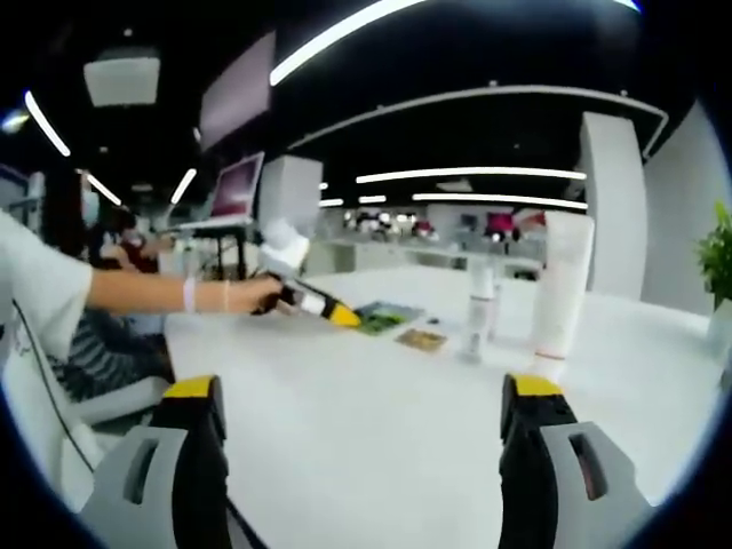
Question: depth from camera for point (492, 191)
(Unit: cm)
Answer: 467.1

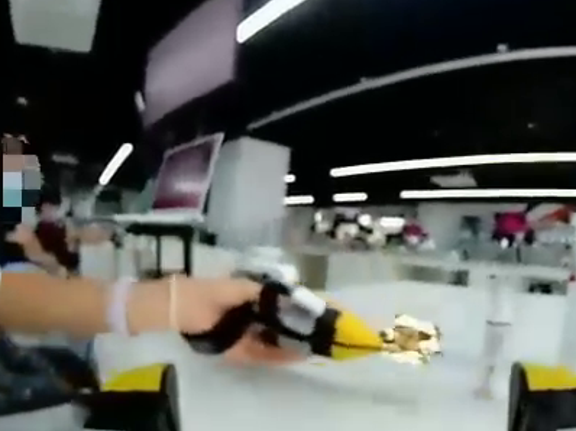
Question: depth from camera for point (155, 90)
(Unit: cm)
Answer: 100.5

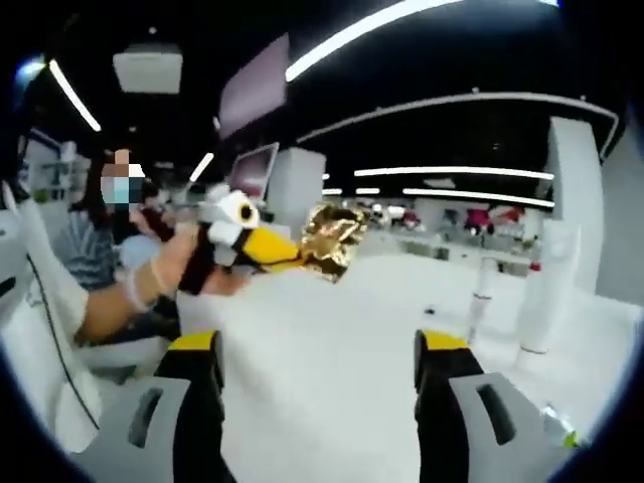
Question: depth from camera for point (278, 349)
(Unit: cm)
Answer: 22.3

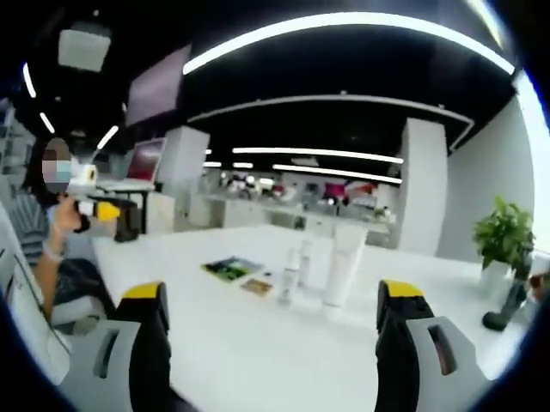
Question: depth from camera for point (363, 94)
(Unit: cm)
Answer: 215.6

